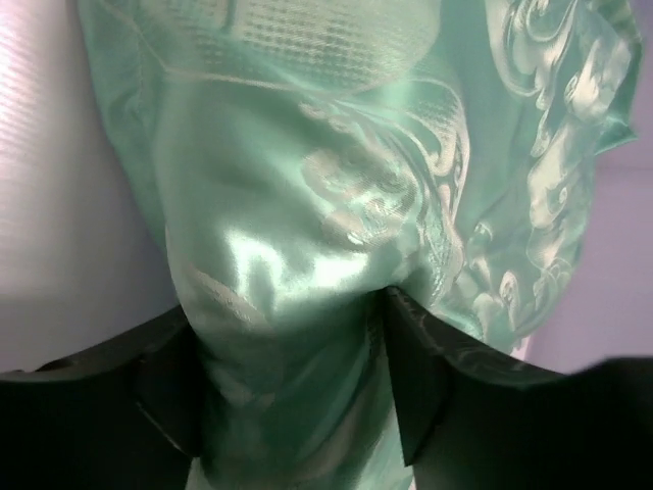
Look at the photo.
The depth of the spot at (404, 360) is 11 cm.
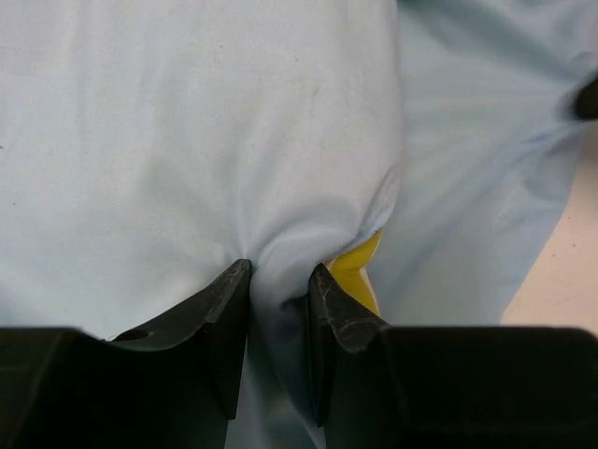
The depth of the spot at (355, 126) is 15 cm.
